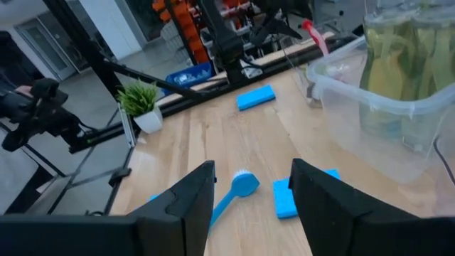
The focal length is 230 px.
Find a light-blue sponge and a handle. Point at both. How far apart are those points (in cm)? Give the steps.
Light-blue sponge: at (259, 95), depth: about 62.9 cm
Handle: at (222, 206), depth: about 38.2 cm
Gap across the image: about 24.1 cm
Depth gap = 62.9 - 38.2 = 24.7 cm
Distance = sqrt(gap across the image^2 + depth gap^2) = sqrt(24.1^2 + 24.7^2) = 34.5 cm
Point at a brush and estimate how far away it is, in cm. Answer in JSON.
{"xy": [245, 182], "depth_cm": 38.7}
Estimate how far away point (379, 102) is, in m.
0.248
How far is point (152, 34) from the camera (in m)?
5.341
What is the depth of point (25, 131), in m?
0.673
